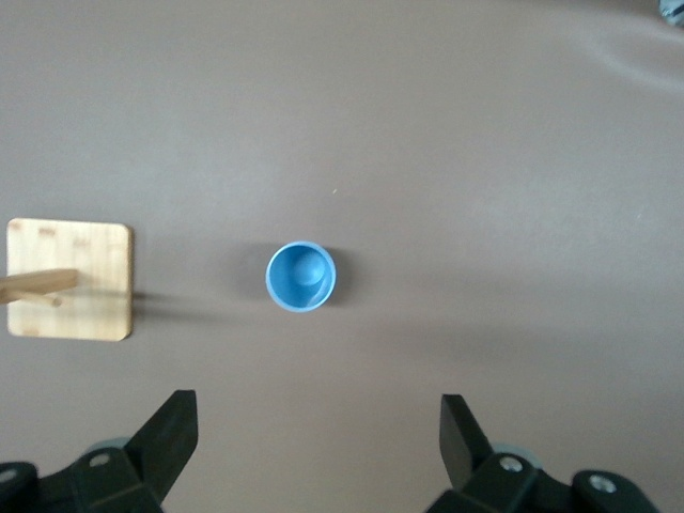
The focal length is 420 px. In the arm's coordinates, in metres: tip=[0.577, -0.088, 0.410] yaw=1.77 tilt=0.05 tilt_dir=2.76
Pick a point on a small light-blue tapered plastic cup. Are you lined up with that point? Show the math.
Small light-blue tapered plastic cup: pixel (300, 271)
Spot straight below the gripper: (329, 293)
Offset right in the image ≈ -0.039 m
Offset up in the image ≈ 0.030 m
Image right, in the arm's axes = (cos(yaw), sin(yaw)) = (cos(1.77), sin(1.77)) = (-0.198, 0.980)
Image up, in the arm's axes = (-sin(yaw), cos(yaw)) = (-0.980, -0.198)
Move = offset right × image right + offset up × image up = -0.039 × (-0.198, 0.980) + 0.030 × (-0.980, -0.198) = (-0.022, -0.044) m
New position = tip + move = (0.577, -0.088) + (-0.022, -0.044) = (0.555, -0.132) m
Distance to move = √((-0.022)² + (-0.044)²) = 0.049 m
Lined up (within 0.02 m)? 0.049 ≥ 0.02, so no
